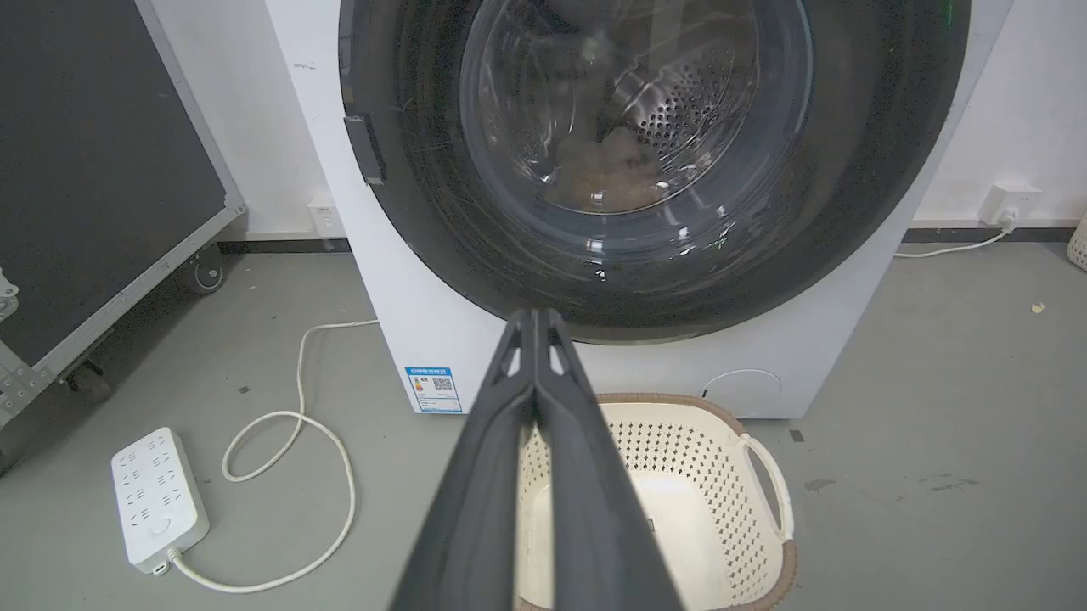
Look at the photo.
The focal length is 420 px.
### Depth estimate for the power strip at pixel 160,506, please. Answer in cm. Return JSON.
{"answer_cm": 58}

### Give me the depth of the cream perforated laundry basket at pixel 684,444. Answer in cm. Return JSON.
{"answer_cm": 55}

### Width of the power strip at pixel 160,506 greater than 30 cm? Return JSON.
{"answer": false}

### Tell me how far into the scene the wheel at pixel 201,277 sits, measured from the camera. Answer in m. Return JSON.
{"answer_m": 1.03}

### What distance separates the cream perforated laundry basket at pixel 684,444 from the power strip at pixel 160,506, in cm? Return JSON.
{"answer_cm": 76}

